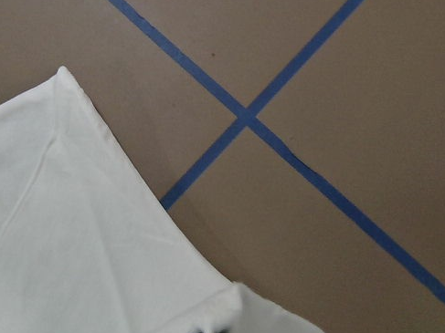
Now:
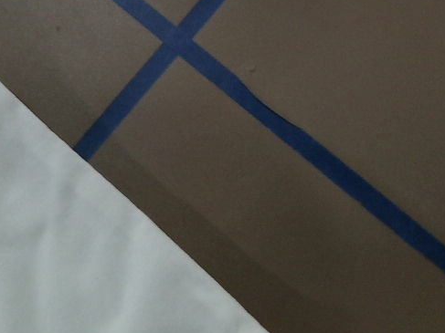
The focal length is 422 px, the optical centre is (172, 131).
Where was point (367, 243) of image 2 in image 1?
[359, 246]
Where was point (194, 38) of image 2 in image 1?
[256, 116]
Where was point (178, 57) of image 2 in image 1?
[246, 127]
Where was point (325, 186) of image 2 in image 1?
[334, 210]
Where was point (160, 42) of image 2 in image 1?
[235, 117]
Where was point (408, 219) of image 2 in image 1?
[385, 233]
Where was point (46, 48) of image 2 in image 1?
[165, 117]
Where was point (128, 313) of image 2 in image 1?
[212, 279]
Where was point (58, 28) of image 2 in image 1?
[173, 105]
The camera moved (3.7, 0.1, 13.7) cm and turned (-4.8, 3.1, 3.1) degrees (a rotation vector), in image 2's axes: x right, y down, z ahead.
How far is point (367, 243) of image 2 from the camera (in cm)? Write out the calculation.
Same point in image 1: (359, 246)
Lens distortion: small
With the camera's turn undone = (359, 246) rotated by (4.8, -3.1, -3.1) degrees = (334, 198)
Disparity in y = 198 - 243 = -45 px
Pixels from centre = 198 - 131 = 67 px
Depth = (focal length · move down - pixels from centre · move ahead) / disparity = (422 · 0.1 - 67 · 13.7) / (-45) = (42.2 - 917.9) / (-45) = -875.7 / (-45) = 19.5 cm
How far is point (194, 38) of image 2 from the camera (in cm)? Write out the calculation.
Same point in image 1: (256, 116)
Lens distortion: small
With the camera's turn undone = (256, 116) rotated by (4.8, -3.1, -3.1) degrees = (231, 77)
Disparity in y = 77 - 38 = 39 px
Pixels from centre = 77 - 131 = -54 px
Depth = (focal length · move down - pixels from centre · move ahead) / disparity = (422 · 0.1 - (-54) · 13.7) / 39 = (42.2 - (-739.8)) / 39 = 782 / 39 = 20.1 cm
